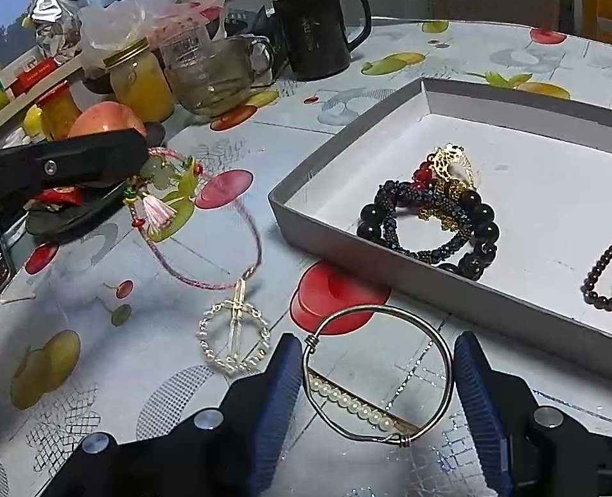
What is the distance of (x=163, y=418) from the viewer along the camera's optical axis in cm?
19.2

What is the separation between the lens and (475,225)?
0.696ft

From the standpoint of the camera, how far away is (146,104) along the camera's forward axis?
0.502m

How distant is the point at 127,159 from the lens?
14.1cm

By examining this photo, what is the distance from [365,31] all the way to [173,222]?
0.340m

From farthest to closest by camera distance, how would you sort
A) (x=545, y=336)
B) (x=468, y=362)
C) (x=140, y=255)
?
(x=140, y=255) → (x=545, y=336) → (x=468, y=362)

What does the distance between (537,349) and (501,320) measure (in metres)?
0.025

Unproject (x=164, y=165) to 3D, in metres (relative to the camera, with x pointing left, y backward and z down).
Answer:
(0.058, -0.151, -0.033)

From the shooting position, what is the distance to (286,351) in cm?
11.2

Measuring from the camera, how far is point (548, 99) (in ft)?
0.794

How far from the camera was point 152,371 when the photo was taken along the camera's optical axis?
21.7 cm

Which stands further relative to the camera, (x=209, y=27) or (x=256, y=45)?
(x=209, y=27)

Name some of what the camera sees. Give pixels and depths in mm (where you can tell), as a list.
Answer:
- pink cord necklace (226, 270)
- grey shallow box (508, 305): 145 mm

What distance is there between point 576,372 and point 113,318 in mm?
287

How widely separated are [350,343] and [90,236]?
0.295 metres

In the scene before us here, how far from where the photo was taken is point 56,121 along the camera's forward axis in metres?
0.473

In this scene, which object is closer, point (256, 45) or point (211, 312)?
point (211, 312)

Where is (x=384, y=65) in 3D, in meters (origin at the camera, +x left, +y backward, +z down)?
(-0.091, -0.452, -0.231)
